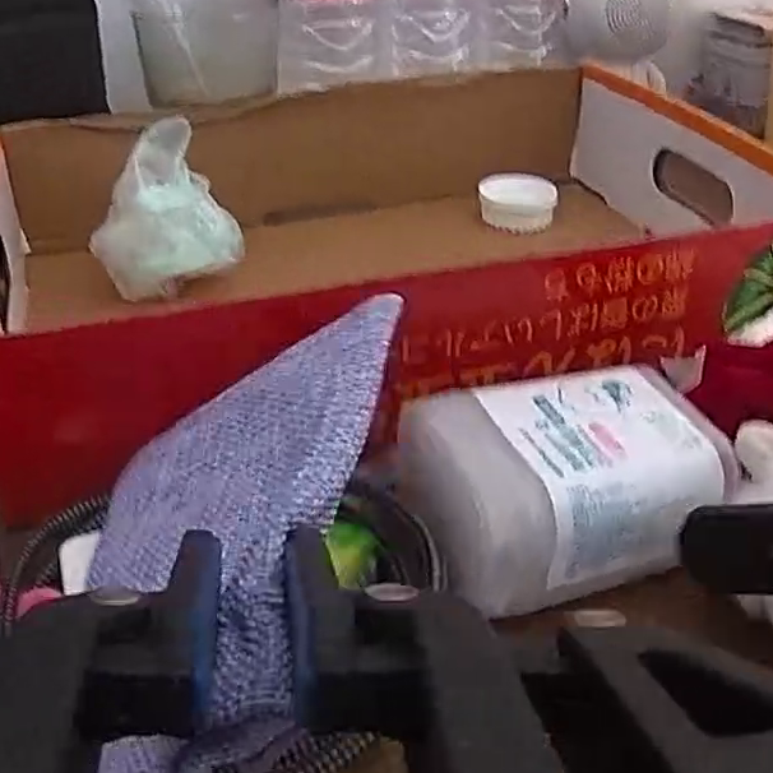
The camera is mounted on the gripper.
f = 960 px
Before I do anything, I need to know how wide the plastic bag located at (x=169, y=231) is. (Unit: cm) Approximately 5.8cm.
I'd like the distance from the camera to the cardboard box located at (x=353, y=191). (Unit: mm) Approximately 502mm.
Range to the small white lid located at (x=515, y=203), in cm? Approximately 46.8cm.
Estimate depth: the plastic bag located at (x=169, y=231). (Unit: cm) Approximately 40.8cm.
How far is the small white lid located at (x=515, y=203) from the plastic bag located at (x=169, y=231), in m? Approximately 0.180m.
